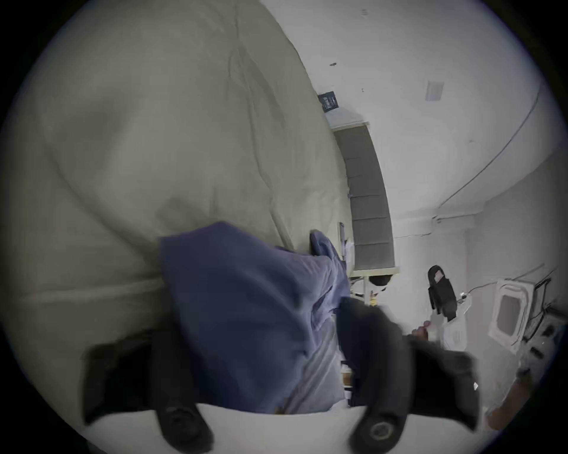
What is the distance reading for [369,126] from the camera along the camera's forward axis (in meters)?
1.130

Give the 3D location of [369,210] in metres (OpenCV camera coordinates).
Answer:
(0.560, -0.113, 1.008)

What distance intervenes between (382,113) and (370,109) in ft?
0.426

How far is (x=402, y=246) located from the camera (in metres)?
3.333

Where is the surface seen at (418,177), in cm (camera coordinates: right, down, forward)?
(207.4, -78.4, 197.9)

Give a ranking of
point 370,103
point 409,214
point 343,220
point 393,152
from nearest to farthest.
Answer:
point 343,220 → point 370,103 → point 393,152 → point 409,214

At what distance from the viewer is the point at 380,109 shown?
989 millimetres

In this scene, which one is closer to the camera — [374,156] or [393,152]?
[374,156]

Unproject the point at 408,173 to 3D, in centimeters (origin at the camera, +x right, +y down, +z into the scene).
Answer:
(181.5, -79.4, 192.4)

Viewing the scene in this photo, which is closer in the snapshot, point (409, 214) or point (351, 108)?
point (351, 108)

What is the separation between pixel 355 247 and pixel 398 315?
11.573ft

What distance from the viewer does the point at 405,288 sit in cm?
307.2

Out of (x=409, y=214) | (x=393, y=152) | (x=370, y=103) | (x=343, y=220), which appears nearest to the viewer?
(x=343, y=220)

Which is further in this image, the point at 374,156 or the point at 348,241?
the point at 374,156

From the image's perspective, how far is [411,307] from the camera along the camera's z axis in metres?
2.899

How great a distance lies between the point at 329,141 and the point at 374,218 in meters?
0.570

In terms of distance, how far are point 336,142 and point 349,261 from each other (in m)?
0.888

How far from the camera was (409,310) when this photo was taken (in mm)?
2905

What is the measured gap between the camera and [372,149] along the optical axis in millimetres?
1064

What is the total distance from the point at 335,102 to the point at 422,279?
4096 millimetres

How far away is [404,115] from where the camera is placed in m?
0.978

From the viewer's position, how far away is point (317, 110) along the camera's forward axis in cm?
63.6

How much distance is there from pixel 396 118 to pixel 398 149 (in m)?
0.511
